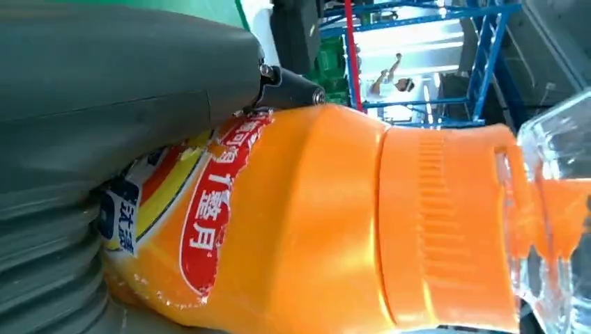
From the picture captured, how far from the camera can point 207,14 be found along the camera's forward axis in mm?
552

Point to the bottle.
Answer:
(335, 230)

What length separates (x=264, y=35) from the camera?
32.39 inches
